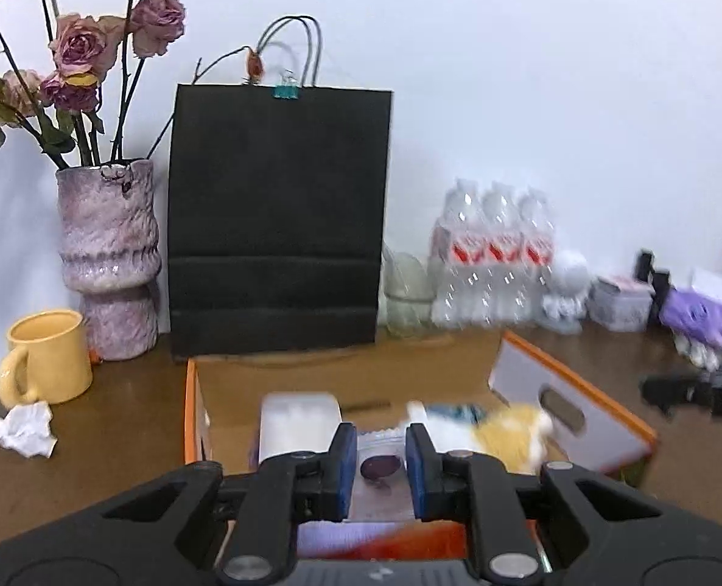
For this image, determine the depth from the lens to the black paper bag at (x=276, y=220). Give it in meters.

About 0.510 meters.

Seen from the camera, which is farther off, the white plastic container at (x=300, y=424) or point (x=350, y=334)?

Point (x=350, y=334).

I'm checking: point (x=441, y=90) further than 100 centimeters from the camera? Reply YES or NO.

NO.

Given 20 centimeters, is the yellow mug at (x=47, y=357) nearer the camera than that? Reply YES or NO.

NO.

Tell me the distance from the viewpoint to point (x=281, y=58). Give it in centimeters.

About 55.1 centimeters.

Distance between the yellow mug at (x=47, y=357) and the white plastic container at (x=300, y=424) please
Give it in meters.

About 0.288 meters.

